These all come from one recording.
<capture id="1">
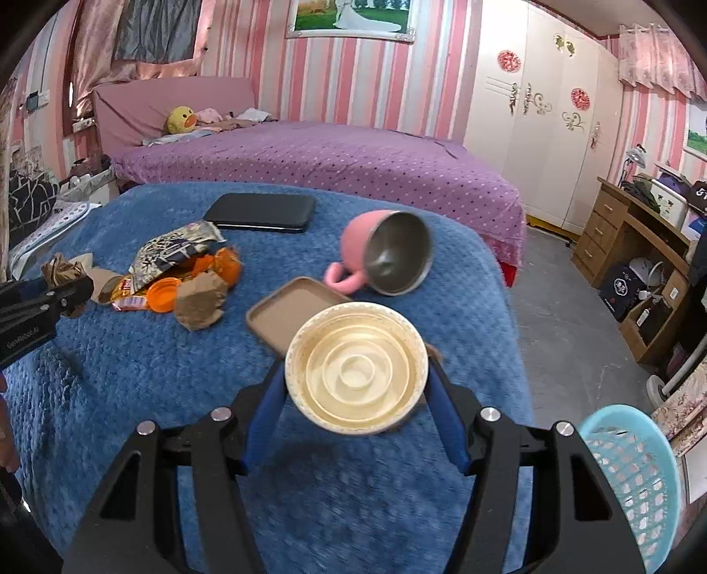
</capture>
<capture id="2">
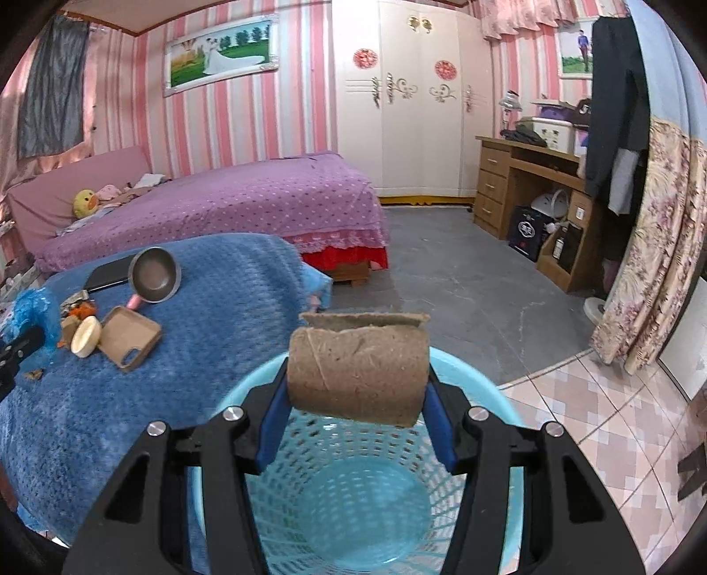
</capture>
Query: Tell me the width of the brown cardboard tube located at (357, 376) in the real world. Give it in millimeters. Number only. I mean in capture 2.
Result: 54
